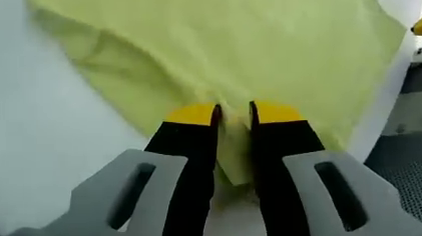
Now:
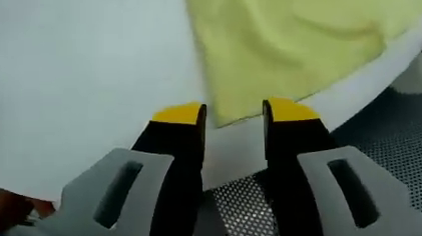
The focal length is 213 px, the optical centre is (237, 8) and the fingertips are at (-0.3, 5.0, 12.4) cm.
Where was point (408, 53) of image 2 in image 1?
[384, 111]
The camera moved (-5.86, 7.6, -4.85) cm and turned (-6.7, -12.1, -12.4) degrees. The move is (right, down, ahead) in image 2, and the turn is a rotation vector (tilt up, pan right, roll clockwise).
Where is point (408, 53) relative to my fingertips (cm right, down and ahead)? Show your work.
Same point in image 1: (384, 111)
Lens distortion: too large to triangulate
Estimated depth ≈ 18.7 cm
Right of the camera ≈ 20.3 cm
Down from the camera ≈ 5.4 cm
Offset = (right, down, depth) − fingertips = (20.3, 5.4, 18.7) − (-0.3, 5.0, 12.4) = (20.6, 0.4, 6.3) cm
Would closing now pinch that exact spot? no
